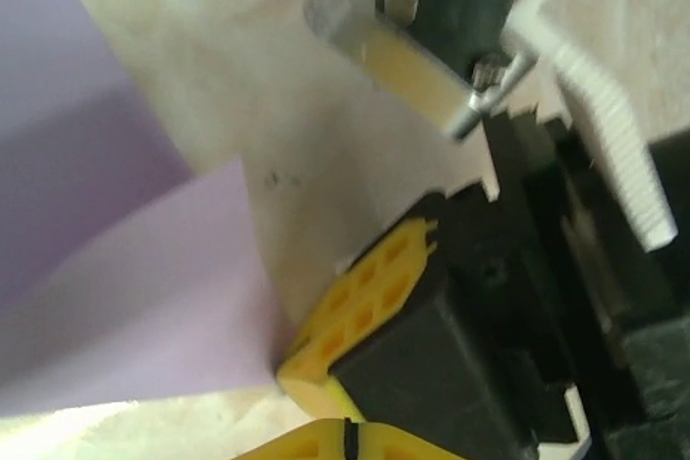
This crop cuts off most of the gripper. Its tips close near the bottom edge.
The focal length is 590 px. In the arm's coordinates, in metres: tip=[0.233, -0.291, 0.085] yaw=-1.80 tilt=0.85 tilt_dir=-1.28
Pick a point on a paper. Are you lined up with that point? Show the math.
Paper: at (165, 309)
Going straight down, the gripper lands at: (149, 362)
Gap right in the picture ≈ 0.004 m
Gap up in the picture ≈ 0.012 m
Picture right, in the arm's axes = (cos(yaw), sin(yaw)) = (cos(-1.80), sin(-1.80)) = (-0.227, -0.974)
Picture up, in the arm's axes = (-sin(yaw), cos(yaw)) = (0.974, -0.227)
Move = gap right × picture right + gap up × picture up = 0.004 × (-0.227, -0.974) + 0.012 × (0.974, -0.227) = (0.011, -0.007) m
Goal = tip + move = (0.233, -0.291) + (0.011, -0.007) = (0.244, -0.298) m
Length of the move = √(0.011² + (-0.007)²) = 0.013 m
Lined up (within 0.02 m)? 0.013 < 0.02, so yes
